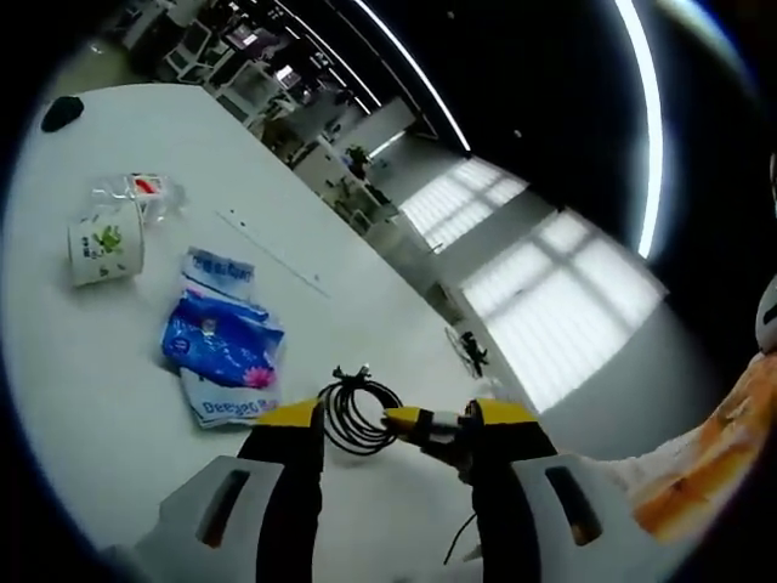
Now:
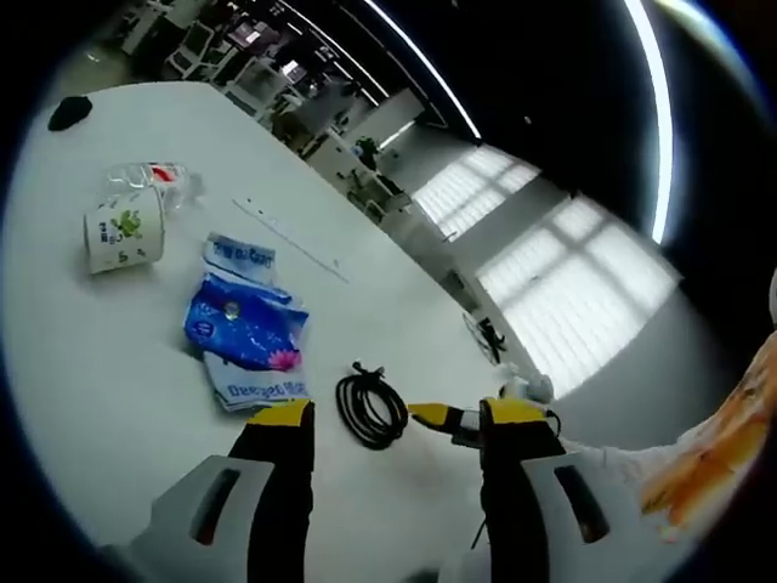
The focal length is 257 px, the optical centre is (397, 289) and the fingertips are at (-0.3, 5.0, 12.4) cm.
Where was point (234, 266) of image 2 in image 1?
[213, 281]
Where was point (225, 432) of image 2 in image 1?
[202, 449]
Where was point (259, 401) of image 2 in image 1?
[232, 418]
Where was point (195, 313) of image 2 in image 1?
[173, 330]
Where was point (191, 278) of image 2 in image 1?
[170, 293]
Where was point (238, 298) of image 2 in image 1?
[215, 315]
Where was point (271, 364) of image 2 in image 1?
[246, 382]
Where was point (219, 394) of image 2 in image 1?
[194, 410]
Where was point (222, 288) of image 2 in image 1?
[199, 305]
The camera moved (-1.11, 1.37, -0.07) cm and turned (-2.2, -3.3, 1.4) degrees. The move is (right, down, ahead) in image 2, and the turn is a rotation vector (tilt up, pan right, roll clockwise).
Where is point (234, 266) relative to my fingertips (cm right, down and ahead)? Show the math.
Same point in image 1: (213, 281)
Lens distortion: too large to triangulate
Depth by eye ≈ 27.3 cm
Right of the camera ≈ -20.2 cm
Down from the camera ≈ -2.9 cm
From the fingertips = (right, down, depth) - fingertips = (-20.2, -2.9, 27.3) - (-0.3, 5.0, 12.4) = (-19.9, -7.9, 14.9) cm
Between the fingers? no
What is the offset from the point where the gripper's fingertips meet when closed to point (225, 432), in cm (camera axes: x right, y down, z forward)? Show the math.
Same point in image 1: (202, 449)
Lens distortion: too large to triangulate
Depth by eye ≈ 15.3 cm
Right of the camera ≈ -14.3 cm
Down from the camera ≈ 11.9 cm
From the fingertips = (right, down, depth) - fingertips = (-14.3, 11.9, 15.3) - (-0.3, 5.0, 12.4) = (-14.0, 6.9, 2.9) cm
Between the fingers? no
